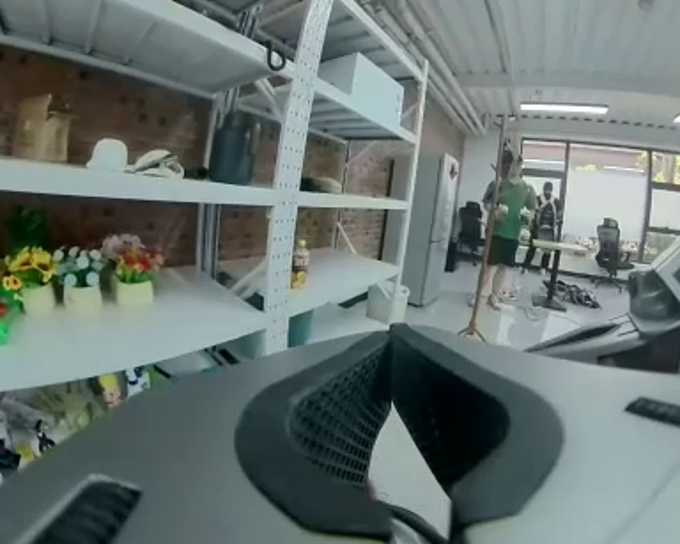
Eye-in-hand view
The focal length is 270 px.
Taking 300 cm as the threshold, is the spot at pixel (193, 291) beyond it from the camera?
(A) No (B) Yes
A

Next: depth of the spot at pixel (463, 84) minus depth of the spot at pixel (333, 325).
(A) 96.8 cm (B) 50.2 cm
A

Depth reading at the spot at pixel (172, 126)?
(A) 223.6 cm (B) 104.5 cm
B

